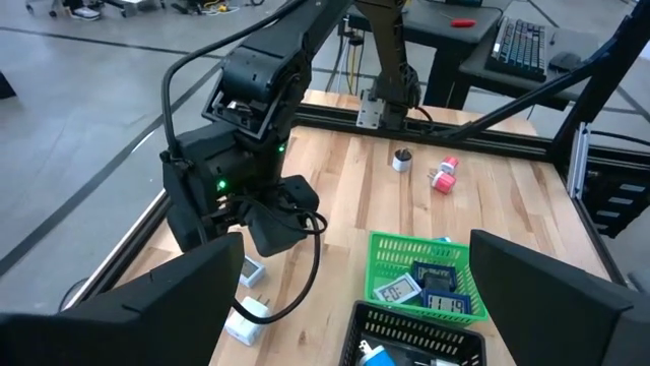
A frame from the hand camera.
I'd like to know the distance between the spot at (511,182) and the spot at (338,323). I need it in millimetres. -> ~464 millimeters
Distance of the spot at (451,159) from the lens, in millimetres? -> ~668 millimeters
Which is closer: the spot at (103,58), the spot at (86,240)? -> the spot at (86,240)
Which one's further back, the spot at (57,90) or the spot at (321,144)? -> the spot at (57,90)
